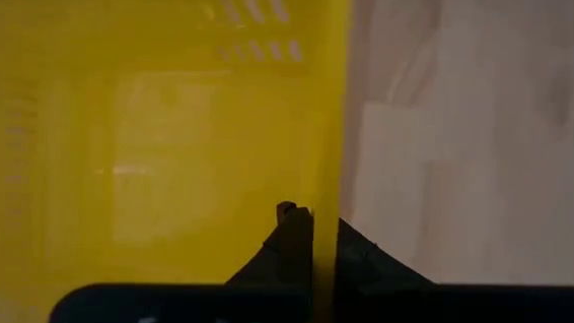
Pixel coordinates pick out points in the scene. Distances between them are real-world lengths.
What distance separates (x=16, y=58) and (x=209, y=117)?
12.1 cm

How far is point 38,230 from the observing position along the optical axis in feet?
0.671

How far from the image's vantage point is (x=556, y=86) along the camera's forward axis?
22.3cm

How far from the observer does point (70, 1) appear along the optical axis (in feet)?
0.630

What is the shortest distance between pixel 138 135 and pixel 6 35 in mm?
94

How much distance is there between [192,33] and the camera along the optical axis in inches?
7.87

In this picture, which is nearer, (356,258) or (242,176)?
(356,258)

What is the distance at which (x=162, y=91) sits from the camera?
20.9cm

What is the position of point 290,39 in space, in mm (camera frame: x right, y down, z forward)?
(2, -75, 201)

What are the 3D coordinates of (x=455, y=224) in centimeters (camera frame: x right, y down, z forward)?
(11.6, 4.4, 22.6)

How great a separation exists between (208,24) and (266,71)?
0.044 meters

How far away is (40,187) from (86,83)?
0.073 metres

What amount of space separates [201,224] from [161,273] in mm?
41

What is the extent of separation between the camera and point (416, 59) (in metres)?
0.216

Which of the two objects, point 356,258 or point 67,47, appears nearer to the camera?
point 356,258

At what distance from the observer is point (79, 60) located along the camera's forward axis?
0.203m

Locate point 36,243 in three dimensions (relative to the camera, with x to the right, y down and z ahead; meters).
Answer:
(-0.159, 0.052, 0.204)

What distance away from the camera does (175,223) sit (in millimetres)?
211

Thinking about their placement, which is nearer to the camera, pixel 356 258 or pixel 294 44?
pixel 356 258

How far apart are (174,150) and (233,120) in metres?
0.043

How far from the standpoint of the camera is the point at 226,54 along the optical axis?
20.5 centimetres
